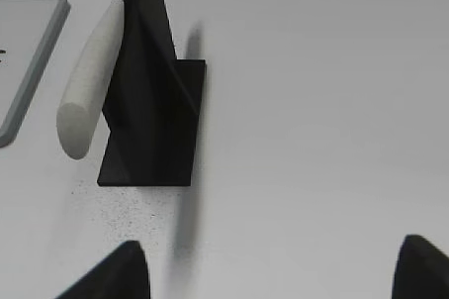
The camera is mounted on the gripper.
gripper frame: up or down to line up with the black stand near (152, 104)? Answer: Move the gripper down.
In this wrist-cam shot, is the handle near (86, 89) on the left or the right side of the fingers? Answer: The handle near (86, 89)? left.
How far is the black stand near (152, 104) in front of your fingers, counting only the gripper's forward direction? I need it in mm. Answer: Something like 299 millimeters.
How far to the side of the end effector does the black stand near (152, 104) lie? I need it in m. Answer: Estimate: 0.096 meters to the left.
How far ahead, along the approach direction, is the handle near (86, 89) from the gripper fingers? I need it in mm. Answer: Estimated 178 millimeters.
